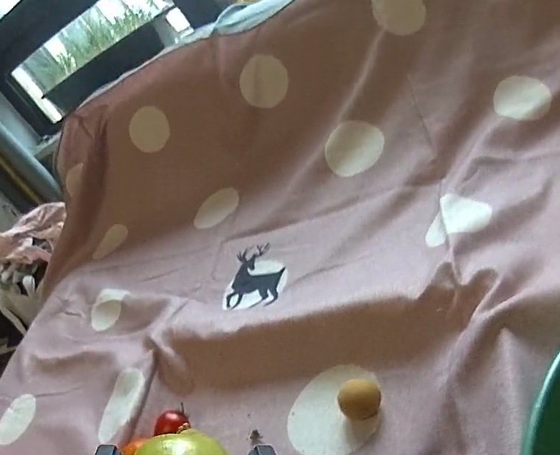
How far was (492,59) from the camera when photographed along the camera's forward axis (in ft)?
1.464

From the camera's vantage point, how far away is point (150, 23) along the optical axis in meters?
1.190

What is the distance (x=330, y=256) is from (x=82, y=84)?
47.65 inches

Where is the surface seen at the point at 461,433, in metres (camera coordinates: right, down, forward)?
(0.103, 0.102, 0.213)

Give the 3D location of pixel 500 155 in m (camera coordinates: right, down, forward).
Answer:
(0.210, -0.078, 0.391)

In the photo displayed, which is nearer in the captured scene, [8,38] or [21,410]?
[21,410]

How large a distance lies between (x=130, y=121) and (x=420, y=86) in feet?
1.343

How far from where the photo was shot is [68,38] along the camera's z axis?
120.9cm

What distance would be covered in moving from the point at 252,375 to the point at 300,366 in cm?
4.0

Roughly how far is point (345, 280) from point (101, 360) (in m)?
0.254

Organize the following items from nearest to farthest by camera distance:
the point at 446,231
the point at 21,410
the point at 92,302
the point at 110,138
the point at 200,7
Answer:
the point at 446,231
the point at 21,410
the point at 92,302
the point at 110,138
the point at 200,7

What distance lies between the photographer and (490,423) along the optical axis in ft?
0.662

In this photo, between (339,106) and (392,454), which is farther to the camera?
(339,106)

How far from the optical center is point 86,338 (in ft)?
1.581

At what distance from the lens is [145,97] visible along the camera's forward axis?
0.627m

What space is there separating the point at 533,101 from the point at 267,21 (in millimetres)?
334

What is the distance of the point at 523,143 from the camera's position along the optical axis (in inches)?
15.43

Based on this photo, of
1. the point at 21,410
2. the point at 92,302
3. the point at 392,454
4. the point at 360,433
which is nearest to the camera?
the point at 392,454

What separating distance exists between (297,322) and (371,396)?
83 mm

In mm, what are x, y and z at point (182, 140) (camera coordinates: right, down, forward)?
(-132, -126, 623)

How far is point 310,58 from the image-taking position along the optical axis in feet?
1.775

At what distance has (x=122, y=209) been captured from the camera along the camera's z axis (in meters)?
0.671

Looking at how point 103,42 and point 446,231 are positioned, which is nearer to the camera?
point 446,231
